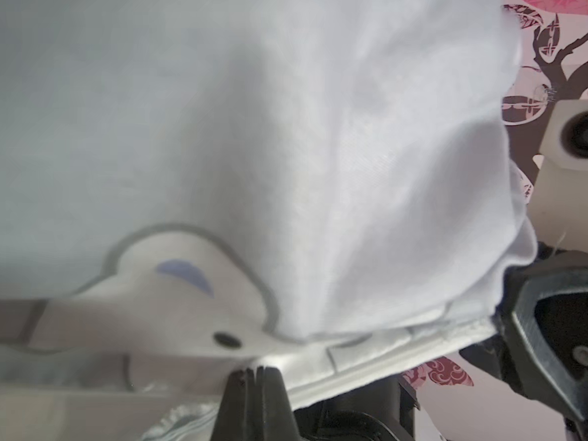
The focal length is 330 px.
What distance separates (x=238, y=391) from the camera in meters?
0.078

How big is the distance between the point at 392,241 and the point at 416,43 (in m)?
0.039

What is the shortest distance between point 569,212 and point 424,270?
15.8cm

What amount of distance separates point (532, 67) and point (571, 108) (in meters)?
0.466

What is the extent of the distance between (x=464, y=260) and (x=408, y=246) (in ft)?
0.051

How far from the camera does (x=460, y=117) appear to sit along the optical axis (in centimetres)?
8.2

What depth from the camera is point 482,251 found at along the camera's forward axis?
0.294 ft

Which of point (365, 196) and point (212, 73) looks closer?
point (212, 73)

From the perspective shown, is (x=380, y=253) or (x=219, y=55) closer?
(x=219, y=55)

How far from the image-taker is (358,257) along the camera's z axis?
0.078 meters

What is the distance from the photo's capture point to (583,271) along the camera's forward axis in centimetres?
15.4

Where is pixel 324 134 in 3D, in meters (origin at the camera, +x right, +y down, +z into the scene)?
(0.005, -0.014, 0.057)

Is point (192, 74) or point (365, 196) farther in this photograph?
point (365, 196)

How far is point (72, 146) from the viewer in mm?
46

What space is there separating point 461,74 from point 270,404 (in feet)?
0.260

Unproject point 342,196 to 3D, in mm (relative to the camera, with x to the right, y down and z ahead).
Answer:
(9, -4, 67)

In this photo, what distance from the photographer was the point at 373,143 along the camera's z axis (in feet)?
0.224

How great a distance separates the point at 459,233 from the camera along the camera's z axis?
3.39 inches

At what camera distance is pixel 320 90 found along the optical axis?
0.178ft

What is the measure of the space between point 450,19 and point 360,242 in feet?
0.148

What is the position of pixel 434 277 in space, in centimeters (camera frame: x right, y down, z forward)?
(3.2, 1.3, 8.5)
